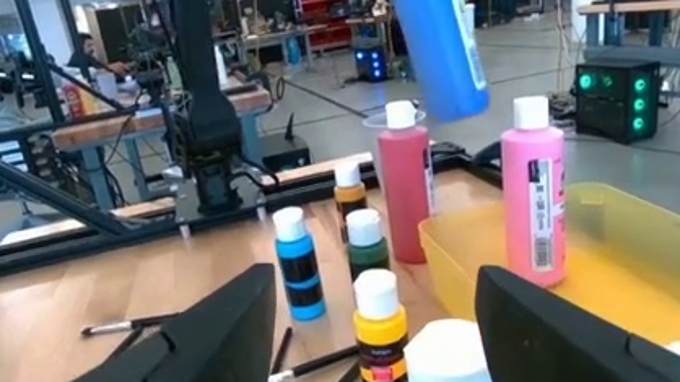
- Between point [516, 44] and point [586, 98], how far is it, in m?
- About 2.103 m, straight-line.
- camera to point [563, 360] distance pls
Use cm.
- Maybe 7.4 cm.
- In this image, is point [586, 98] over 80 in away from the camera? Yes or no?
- Yes
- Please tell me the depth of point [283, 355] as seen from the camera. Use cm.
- 43.4 cm.
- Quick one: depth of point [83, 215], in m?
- It's 0.694 m away.
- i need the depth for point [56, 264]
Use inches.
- It's 27.3 in away.
